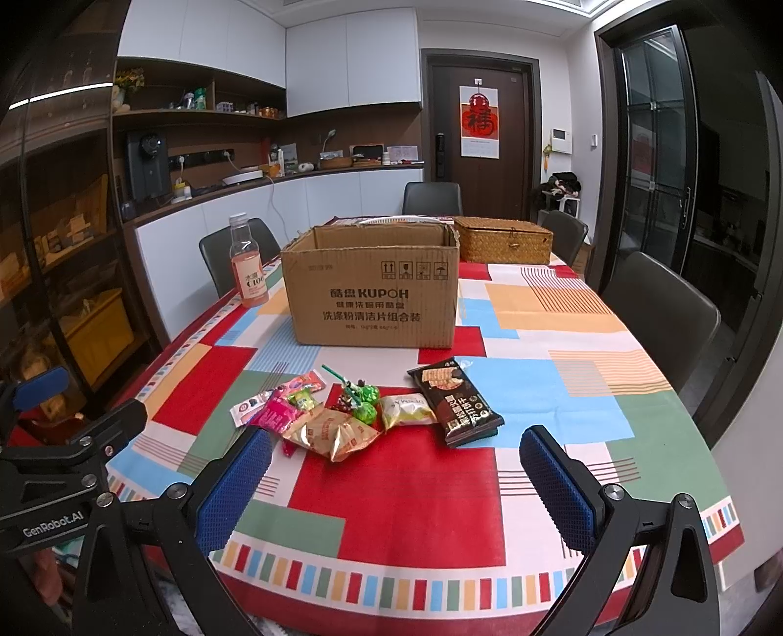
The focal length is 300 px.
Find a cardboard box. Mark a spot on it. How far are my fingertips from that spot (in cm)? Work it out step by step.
Where the fingertips would meet: pixel (397, 420), depth: about 12.9 cm
Cardboard box: pixel (360, 285), depth: about 37.8 cm
Forward = object depth - fingertip depth = 37.8 - 12.9 = 24.9 cm
Right of the fingertips: about -4.5 cm
Down from the fingertips: about -10.2 cm
Total distance = sqrt(forward^2 + right^2 + down^2) = sqrt(24.9^2 + (-4.5)^2 + (-10.2)^2) = 27.3 cm
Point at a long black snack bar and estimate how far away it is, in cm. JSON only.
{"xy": [463, 414], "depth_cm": 28.4}
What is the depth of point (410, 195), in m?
1.81
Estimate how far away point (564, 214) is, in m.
0.91
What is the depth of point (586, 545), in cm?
5.3
